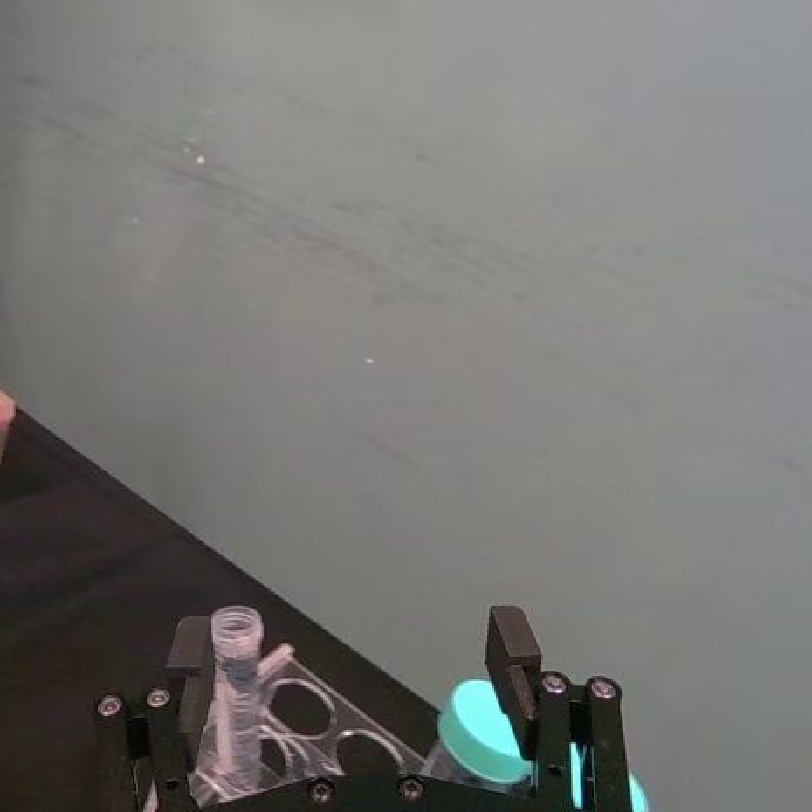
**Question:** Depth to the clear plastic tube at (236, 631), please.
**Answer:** 0.238 metres

